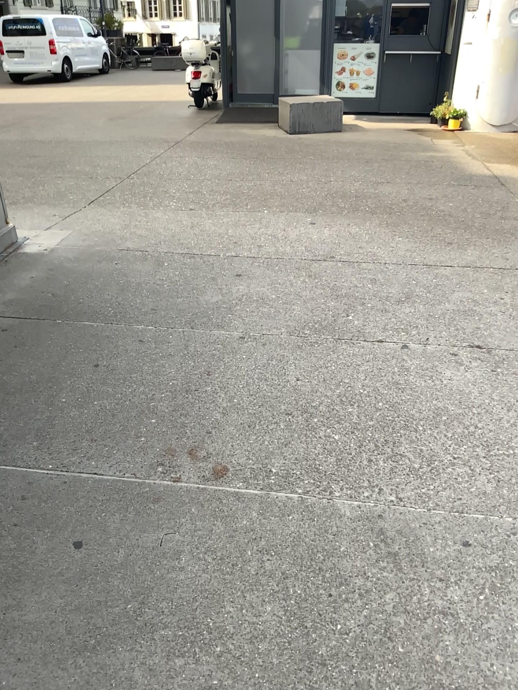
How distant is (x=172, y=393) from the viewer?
8.32 feet

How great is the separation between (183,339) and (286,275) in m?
1.07

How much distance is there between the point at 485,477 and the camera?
2035 millimetres

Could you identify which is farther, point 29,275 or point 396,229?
point 396,229

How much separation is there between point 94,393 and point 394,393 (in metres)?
1.32

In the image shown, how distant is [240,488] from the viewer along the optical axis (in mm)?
2010

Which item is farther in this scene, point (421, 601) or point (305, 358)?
point (305, 358)

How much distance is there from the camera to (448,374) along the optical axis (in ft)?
8.68

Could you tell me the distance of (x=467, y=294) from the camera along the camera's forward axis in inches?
137

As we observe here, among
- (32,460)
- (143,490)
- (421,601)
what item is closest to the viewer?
(421,601)

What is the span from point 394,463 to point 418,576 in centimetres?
50

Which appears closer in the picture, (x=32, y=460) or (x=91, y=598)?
(x=91, y=598)

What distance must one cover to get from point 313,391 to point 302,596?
3.48ft

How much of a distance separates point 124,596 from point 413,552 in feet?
2.82

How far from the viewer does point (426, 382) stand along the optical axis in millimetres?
2588

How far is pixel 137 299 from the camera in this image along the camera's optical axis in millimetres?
3449

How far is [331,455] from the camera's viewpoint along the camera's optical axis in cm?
216

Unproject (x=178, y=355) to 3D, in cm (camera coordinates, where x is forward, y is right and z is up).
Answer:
(283, -39, -9)

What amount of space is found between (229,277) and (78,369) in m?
1.33

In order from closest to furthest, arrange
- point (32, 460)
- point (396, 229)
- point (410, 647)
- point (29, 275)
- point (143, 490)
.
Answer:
point (410, 647)
point (143, 490)
point (32, 460)
point (29, 275)
point (396, 229)

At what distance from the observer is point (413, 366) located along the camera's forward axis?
8.91 ft

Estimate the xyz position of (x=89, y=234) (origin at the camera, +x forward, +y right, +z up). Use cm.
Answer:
(454, -134, 82)

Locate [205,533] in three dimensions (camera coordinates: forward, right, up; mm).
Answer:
(1819, -167, -623)
